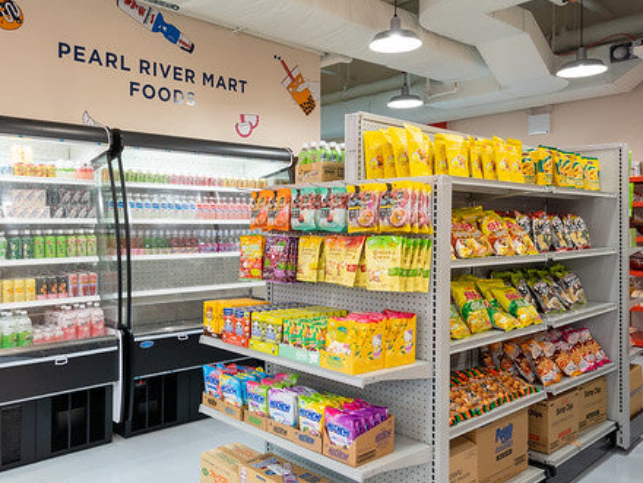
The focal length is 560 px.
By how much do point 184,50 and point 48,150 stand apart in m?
2.03

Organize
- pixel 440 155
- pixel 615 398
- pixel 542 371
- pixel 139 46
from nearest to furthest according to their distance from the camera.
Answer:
1. pixel 440 155
2. pixel 542 371
3. pixel 615 398
4. pixel 139 46

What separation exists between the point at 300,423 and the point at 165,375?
224cm

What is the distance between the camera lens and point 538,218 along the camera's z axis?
3.71 meters

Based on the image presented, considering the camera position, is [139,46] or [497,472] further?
[139,46]

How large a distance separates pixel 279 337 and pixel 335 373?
1.32ft

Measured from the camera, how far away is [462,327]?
292 centimetres

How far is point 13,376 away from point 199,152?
7.20 feet

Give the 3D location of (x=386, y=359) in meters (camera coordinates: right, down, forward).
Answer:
(0.28, 0.51, 2.48)

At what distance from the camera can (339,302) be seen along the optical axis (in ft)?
9.86

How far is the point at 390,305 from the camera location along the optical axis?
2.77 m

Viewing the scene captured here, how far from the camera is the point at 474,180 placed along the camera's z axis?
2858 millimetres

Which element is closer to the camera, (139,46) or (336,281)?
(336,281)

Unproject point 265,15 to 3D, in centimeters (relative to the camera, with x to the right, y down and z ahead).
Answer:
(-51, -203, 500)

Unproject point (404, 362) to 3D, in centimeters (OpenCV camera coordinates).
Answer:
(37, 54, 257)

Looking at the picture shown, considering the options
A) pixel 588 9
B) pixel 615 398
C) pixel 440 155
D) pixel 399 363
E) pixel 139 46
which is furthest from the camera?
pixel 588 9

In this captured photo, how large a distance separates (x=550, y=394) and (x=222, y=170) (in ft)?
10.9

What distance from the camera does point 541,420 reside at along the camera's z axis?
3.66 m

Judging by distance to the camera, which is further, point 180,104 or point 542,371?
point 180,104

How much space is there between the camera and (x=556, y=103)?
9.18 m

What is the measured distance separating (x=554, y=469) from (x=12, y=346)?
362 cm

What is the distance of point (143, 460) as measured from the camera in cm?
383

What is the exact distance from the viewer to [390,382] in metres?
2.82
